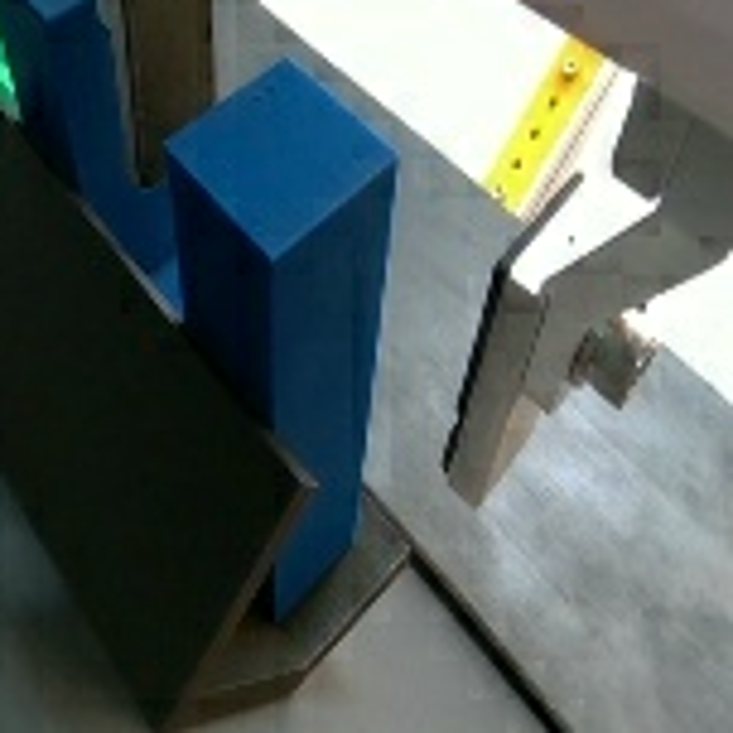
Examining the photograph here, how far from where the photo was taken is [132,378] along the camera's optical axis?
6.08 inches

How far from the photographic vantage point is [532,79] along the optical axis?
64.5 cm

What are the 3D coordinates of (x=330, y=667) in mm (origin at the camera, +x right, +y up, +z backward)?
(-11, -67, -220)

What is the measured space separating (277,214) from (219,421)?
35mm

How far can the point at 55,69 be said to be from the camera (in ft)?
0.51

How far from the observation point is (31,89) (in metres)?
0.17

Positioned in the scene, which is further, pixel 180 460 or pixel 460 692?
pixel 460 692

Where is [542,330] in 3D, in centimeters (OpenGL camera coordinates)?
(2.4, 0.4, -10.9)

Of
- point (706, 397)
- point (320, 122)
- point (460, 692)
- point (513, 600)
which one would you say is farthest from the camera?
point (706, 397)

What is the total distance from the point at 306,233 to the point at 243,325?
2.0cm

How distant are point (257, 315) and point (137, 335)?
3.8cm

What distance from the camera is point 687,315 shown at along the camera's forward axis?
1.826 feet

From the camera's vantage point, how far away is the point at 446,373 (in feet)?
1.41

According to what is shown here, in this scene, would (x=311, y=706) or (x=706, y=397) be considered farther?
(x=706, y=397)

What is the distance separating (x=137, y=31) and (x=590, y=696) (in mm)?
292

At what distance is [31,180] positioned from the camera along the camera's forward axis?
173mm

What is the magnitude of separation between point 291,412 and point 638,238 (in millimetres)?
72

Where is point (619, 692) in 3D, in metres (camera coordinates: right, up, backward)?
(0.111, -0.109, -0.346)

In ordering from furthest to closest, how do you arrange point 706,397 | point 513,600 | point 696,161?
point 706,397
point 513,600
point 696,161

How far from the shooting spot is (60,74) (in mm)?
157

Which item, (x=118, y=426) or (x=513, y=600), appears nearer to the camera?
(x=118, y=426)

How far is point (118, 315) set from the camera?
15.8 cm

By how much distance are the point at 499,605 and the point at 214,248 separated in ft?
0.86
